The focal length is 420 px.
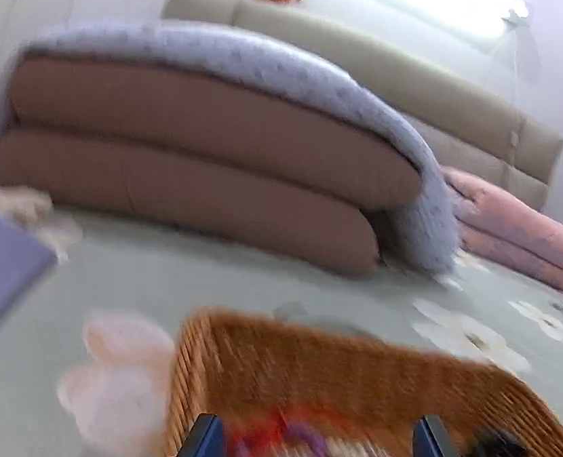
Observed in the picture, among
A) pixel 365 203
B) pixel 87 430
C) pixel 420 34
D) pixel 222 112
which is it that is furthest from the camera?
pixel 420 34

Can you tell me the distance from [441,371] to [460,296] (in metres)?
0.466

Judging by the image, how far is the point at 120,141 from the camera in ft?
1.799

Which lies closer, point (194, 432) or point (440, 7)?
point (194, 432)

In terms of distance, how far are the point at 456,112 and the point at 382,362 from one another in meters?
1.647

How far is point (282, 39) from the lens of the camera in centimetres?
155.3

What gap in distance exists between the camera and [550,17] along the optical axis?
65.94 inches

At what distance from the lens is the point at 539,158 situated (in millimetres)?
1736

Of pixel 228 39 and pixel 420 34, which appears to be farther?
pixel 420 34

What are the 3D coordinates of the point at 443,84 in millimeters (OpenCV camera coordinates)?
(668, -647, 1635)

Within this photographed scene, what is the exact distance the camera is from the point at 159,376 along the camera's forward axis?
0.933ft

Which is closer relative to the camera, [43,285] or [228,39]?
[43,285]

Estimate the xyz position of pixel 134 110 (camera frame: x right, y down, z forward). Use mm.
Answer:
(-197, -166, 528)

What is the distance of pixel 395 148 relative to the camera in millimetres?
626

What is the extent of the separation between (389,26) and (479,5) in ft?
1.611

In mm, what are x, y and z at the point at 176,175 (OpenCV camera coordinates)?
(-143, -76, 557)

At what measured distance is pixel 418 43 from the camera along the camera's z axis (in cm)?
173.9

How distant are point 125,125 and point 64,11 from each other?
160.0cm

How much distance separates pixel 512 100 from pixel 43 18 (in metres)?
2.182

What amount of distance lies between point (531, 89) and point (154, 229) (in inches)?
79.26

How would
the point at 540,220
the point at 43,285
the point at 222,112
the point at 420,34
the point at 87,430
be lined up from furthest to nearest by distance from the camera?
the point at 420,34 → the point at 540,220 → the point at 222,112 → the point at 43,285 → the point at 87,430

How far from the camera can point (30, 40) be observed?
47.7 centimetres

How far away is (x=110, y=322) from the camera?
330 mm
